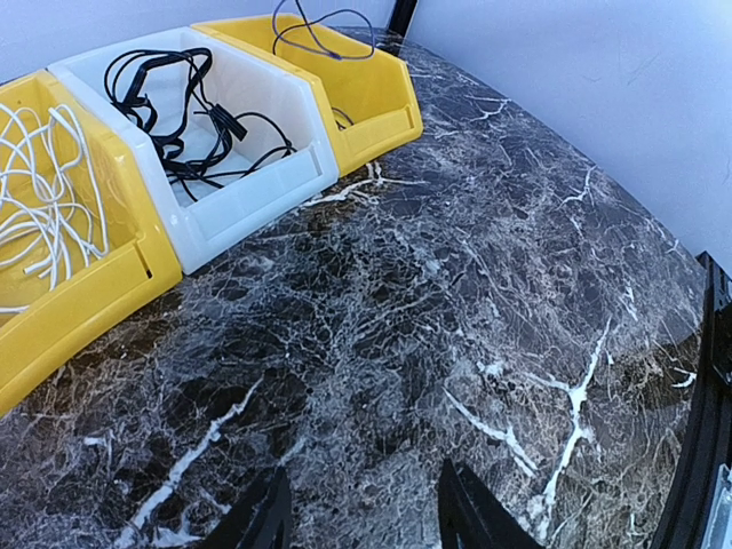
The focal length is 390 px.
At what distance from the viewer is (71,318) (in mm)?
134

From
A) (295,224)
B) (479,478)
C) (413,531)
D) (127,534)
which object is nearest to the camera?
(127,534)

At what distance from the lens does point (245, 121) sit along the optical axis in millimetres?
256

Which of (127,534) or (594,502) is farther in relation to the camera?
(594,502)

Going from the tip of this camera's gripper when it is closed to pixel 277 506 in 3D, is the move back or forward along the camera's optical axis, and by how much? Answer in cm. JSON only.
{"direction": "back", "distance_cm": 2.0}

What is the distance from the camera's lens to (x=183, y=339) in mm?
183

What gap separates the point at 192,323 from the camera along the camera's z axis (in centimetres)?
19.0

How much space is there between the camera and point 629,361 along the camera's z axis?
25.4 cm

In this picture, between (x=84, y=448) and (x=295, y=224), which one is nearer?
(x=84, y=448)

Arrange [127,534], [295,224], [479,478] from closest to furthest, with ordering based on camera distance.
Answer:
1. [127,534]
2. [479,478]
3. [295,224]

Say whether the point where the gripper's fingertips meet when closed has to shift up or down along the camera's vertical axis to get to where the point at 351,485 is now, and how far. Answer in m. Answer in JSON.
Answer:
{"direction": "down", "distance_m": 0.040}

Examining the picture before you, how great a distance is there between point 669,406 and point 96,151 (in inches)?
16.49

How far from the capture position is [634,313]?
0.294 meters

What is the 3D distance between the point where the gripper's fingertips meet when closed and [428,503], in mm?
92

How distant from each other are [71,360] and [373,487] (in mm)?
158

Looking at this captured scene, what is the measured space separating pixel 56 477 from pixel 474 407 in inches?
8.33

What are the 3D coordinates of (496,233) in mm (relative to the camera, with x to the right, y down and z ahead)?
(115, -35, 305)

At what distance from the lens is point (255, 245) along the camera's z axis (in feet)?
0.763

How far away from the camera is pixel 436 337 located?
0.224 meters

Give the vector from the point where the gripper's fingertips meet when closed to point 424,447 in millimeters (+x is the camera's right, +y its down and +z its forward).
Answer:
(31, 31, 87)

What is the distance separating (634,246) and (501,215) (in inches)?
7.90

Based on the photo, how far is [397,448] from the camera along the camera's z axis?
0.176 m

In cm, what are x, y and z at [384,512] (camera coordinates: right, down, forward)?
(1.3, 10.6, 15.4)

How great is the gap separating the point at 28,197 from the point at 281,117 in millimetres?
174

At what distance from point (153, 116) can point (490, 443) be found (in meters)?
0.322

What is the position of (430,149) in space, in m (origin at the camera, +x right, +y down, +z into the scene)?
(0.072, -0.124, 0.364)
